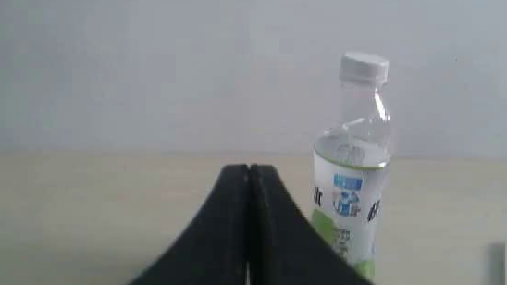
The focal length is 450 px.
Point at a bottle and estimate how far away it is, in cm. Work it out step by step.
Location: (351, 194)
Endpoints: (313, 158), (386, 169)
Span in pixels = √((386 − 313)² + (169 − 158)²) = 74 px
Physical span ≈ 6.1 cm
Depth = focal length × physical span / span in pixels = 450 × 6.1 / 74 = 37.1 cm
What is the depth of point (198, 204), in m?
0.563
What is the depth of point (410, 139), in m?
0.709
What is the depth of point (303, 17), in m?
0.639
